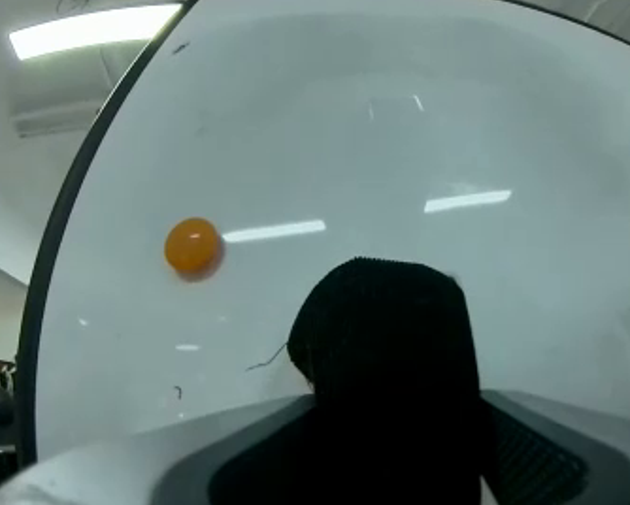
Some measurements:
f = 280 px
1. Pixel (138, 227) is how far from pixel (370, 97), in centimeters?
17.6 cm
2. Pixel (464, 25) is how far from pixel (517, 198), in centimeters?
25.3 cm
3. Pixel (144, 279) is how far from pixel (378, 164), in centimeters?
14.6 cm
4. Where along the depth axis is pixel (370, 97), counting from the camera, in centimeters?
19.1 cm
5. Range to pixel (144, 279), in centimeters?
15.0 cm
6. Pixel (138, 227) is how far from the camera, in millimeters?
165 mm
